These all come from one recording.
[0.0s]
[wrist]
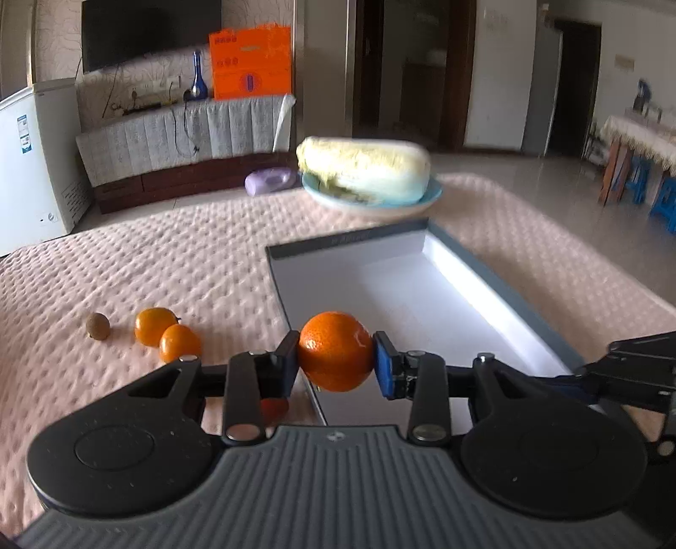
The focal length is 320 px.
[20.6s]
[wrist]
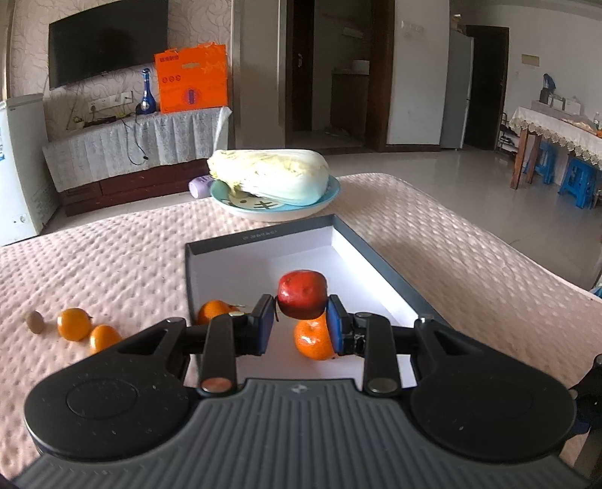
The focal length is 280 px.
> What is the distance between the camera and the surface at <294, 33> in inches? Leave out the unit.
105.1
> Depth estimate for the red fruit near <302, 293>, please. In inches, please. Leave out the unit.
5.6
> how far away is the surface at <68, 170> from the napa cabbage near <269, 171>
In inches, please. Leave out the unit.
64.2
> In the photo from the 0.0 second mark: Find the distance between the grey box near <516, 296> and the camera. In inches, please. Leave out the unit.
8.9
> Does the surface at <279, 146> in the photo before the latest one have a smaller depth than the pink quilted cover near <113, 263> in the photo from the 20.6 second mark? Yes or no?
No
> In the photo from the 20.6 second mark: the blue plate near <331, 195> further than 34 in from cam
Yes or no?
No
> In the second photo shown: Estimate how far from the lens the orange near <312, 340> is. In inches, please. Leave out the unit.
7.5
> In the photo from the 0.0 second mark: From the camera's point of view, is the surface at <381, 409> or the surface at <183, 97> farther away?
surface at <183, 97>
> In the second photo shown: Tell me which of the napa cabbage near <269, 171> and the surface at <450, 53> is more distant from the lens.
surface at <450, 53>
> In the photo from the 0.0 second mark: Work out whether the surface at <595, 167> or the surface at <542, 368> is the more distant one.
surface at <595, 167>
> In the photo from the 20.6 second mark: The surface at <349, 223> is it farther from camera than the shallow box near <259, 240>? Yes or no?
Yes
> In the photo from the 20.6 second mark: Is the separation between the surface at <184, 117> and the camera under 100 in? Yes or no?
Yes
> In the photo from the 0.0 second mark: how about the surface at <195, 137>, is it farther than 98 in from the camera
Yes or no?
No
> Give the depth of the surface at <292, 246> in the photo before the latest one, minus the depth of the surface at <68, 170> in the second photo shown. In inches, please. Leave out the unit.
-37.4
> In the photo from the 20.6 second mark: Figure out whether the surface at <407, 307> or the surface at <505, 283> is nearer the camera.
surface at <407, 307>
